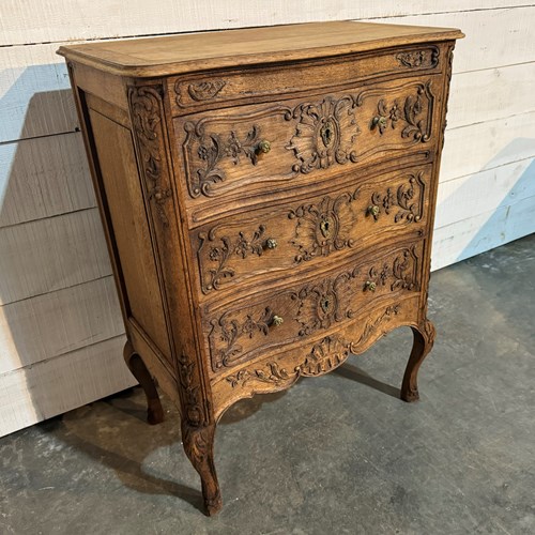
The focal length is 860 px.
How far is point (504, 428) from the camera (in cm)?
236.5
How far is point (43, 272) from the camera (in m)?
2.329
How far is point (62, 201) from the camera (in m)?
2.288
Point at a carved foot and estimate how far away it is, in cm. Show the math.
Location: (203, 462)
Edges: (186, 422), (215, 514)
Span in the image = √((215 - 186)² + (514 - 422)²) = 96 px
Real span ≈ 22.7 cm
Distance from the camera = focal length · real span / span in the image = 860 · 22.7 / 96 = 203.4 cm
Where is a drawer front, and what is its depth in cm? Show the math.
Location: (296, 77)
Edges: (172, 96), (440, 58)
Span in the image = √((440 - 172)² + (96 - 58)²) = 271 px
Real span ≈ 56.5 cm
Distance from the camera = focal length · real span / span in the image = 860 · 56.5 / 271 = 179.3 cm
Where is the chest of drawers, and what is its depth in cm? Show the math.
Location: (264, 201)
Edges: (209, 509), (320, 26)
Span in the image = √((320 - 209)² + (509 - 26)²) = 496 px
Real span ≈ 111.9 cm
Distance from the camera = focal length · real span / span in the image = 860 · 111.9 / 496 = 194.0 cm
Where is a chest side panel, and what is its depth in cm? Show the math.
Location: (130, 226)
Edges: (100, 112), (166, 354)
Span in the image = √((166 - 100)² + (354 - 112)²) = 251 px
Real span ≈ 58.5 cm
Distance from the camera = focal length · real span / span in the image = 860 · 58.5 / 251 = 200.4 cm
